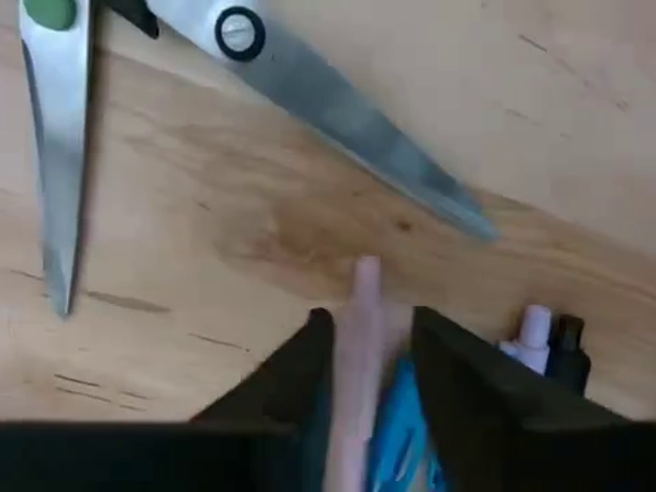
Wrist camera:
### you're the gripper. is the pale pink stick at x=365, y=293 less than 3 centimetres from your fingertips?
yes

